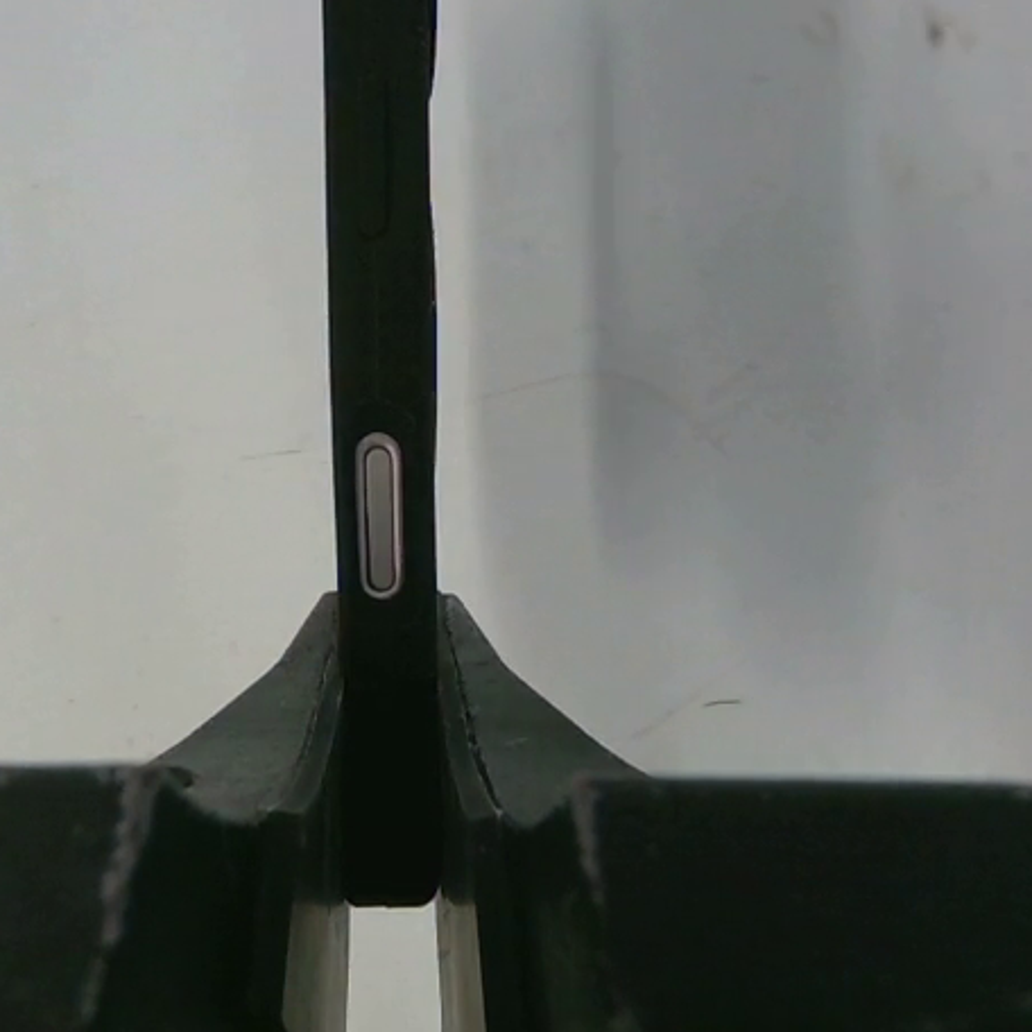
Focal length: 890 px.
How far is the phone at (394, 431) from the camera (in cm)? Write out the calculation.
Physical size: about 1.2 cm
Endpoints: (334, 432), (436, 431)
Apparent size = sqrt((436 - 334)^2 + (432 - 431)^2) = 102 px
Depth = focal length * physical size / apparent size = 890 * 1.2 / 102 = 10.5 cm
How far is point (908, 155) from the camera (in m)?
0.202
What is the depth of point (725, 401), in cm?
22.8
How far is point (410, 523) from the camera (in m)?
0.103
